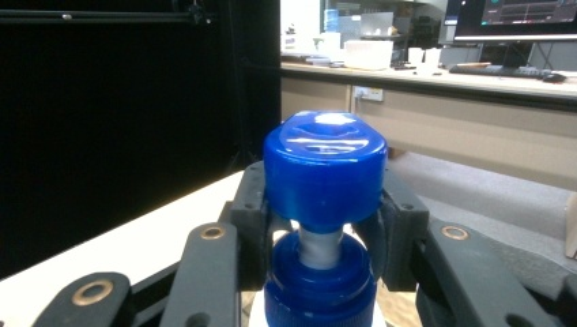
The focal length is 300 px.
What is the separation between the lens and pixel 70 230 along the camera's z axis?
1.220 meters

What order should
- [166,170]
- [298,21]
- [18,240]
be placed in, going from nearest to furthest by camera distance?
[18,240]
[166,170]
[298,21]

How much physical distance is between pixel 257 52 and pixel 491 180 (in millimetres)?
1666

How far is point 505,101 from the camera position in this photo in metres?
0.877

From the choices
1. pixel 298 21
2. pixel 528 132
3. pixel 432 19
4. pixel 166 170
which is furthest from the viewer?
pixel 298 21

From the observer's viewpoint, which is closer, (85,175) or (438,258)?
(438,258)

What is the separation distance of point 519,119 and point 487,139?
14.2 centimetres

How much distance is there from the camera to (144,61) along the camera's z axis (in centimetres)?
126.0

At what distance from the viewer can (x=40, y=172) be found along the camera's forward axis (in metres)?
1.086

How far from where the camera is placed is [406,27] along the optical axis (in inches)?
175.09

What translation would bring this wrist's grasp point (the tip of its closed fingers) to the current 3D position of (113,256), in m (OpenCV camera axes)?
(-0.318, 0.159, 0.409)

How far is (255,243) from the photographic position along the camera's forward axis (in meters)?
0.075

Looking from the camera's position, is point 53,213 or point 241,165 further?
point 241,165

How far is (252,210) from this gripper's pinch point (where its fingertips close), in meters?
0.044

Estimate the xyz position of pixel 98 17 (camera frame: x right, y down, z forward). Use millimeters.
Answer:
(-708, -546, 1096)

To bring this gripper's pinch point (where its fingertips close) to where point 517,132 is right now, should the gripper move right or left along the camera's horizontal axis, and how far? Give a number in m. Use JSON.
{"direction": "right", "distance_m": 0.963}

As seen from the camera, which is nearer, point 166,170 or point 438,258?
point 438,258

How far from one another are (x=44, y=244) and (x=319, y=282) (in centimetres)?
148.9

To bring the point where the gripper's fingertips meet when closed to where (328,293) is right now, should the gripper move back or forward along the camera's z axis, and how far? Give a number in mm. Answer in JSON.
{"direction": "back", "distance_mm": 36}

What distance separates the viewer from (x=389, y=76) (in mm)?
1089

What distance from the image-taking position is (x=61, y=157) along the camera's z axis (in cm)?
112.4

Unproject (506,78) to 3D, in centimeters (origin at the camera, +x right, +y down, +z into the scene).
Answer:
(98.4, -38.2, 132.0)

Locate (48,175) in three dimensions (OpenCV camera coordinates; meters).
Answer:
(-0.905, 0.045, 1.107)

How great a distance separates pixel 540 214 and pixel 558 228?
11.8 centimetres

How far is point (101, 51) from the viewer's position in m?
1.135

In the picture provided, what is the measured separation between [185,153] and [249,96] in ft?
1.480

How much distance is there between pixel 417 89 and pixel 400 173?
1.074 m
